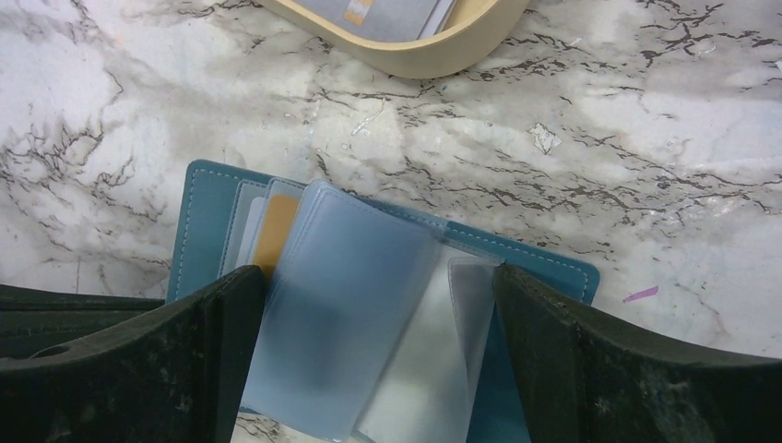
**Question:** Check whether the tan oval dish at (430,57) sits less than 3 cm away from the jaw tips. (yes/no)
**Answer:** no

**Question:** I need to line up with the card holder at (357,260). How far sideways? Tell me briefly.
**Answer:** Should be 0.7 cm left.

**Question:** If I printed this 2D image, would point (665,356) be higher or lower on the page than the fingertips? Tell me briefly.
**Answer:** Point (665,356) is lower in the 2D image.

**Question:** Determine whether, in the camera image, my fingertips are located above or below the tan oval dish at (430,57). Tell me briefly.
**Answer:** The fingertips appear below the tan oval dish at (430,57) in the camera image.

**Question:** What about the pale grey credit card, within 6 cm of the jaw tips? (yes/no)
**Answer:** no

